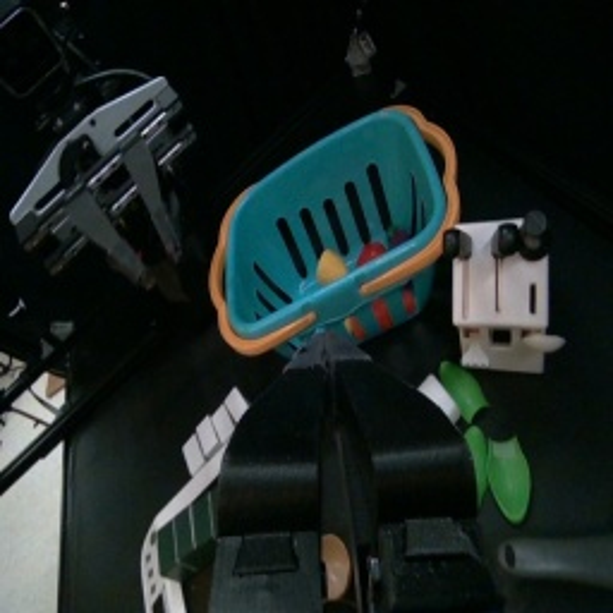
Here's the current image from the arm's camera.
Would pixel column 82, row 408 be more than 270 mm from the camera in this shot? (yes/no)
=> yes
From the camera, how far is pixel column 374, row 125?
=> around 41.8 cm
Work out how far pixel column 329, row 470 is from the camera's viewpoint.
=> around 40.6 cm
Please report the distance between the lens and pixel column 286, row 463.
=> around 7.4 cm
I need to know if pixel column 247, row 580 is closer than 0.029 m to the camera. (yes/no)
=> no
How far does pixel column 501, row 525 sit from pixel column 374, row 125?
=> around 32.1 cm
